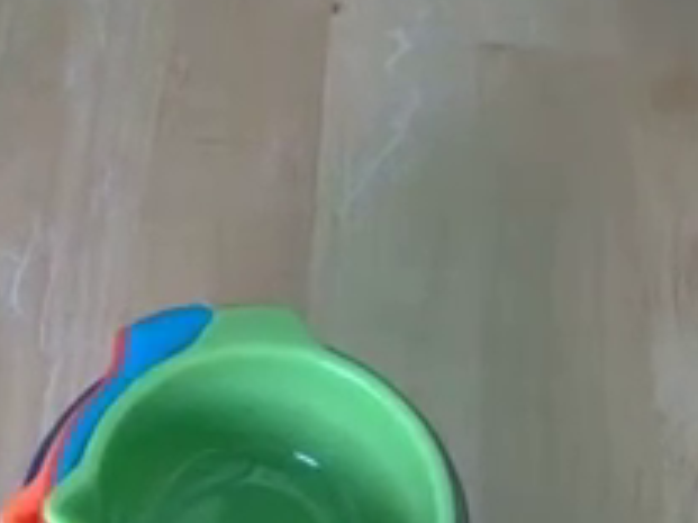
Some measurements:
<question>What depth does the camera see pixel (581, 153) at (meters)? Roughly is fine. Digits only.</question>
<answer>0.33</answer>
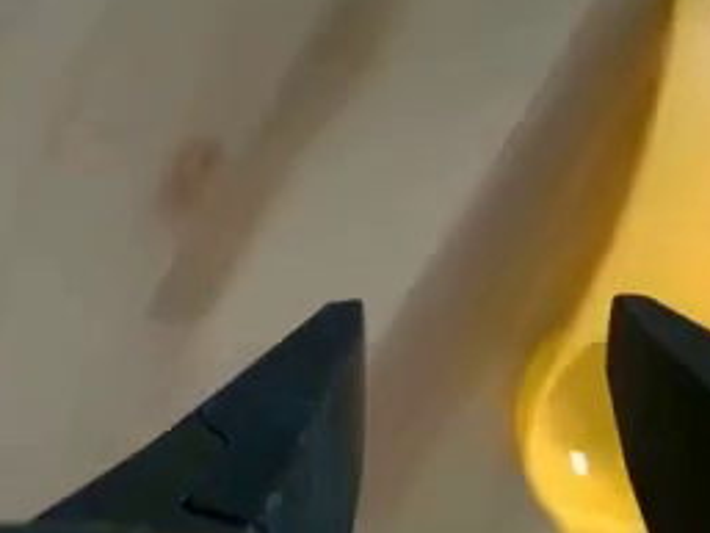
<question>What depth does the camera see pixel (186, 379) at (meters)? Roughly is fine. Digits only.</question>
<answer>0.19</answer>
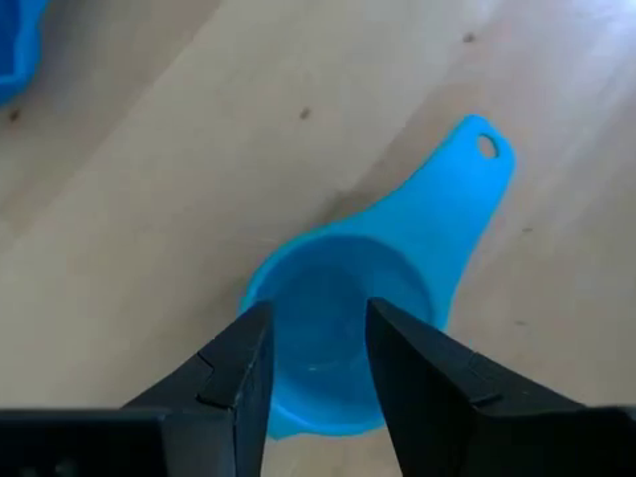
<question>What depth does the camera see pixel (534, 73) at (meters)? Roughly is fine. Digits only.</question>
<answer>0.20</answer>
